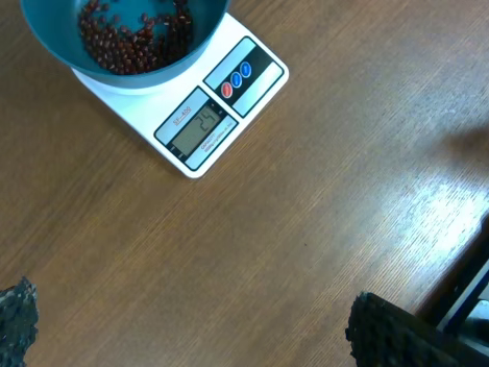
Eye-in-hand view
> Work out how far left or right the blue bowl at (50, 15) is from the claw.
0.13 m left
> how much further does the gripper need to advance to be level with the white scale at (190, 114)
~0.26 m
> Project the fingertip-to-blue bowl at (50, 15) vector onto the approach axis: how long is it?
~0.26 m
